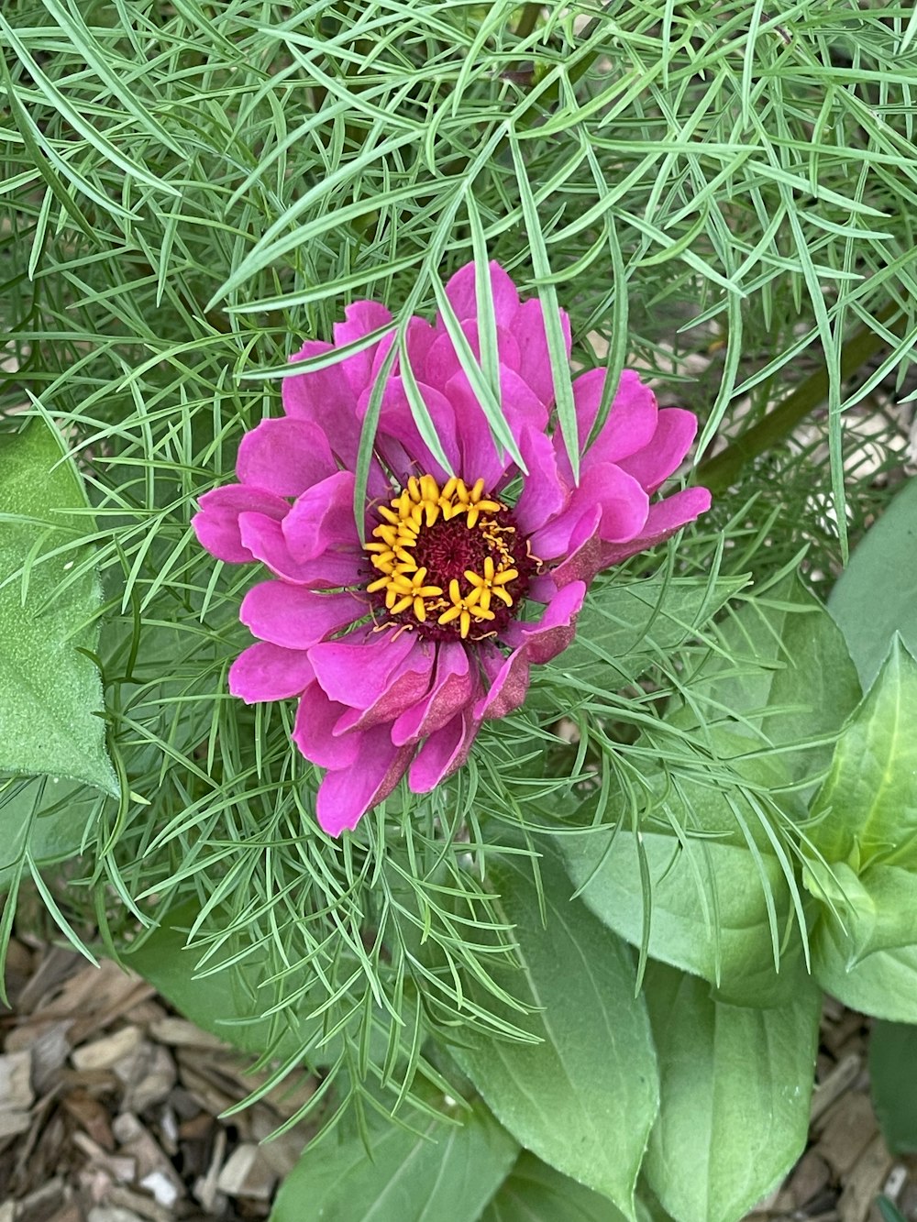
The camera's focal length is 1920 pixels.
Q: What's the depth of the pink petal at <290, 568> in this frame?
(A) 25.3 cm (B) 36.8 cm
A: (A)
Q: distance the broad green leaf at <691, 905> and the flower center at <449, 560>
(A) 8.0 cm (B) 11.9 cm (C) 17.6 cm
A: (A)
Q: The wood chip at <847, 1132> — depth?
(A) 66.8 cm (B) 44.2 cm
A: (B)
